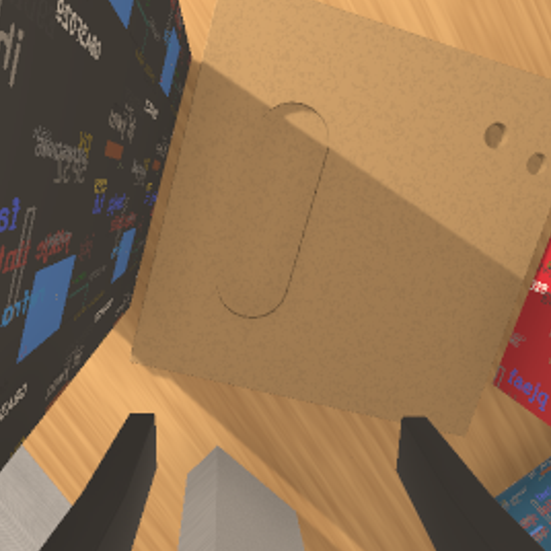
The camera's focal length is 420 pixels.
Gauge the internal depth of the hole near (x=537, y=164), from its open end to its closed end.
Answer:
Approx. 5 mm.
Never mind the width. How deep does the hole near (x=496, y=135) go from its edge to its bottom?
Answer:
Approx. 5 mm.
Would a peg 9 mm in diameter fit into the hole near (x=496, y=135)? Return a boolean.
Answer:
True
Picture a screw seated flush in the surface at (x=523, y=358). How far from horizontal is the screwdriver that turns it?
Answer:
Approx. 0°.
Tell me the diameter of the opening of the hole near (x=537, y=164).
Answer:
Approx. 12 mm.
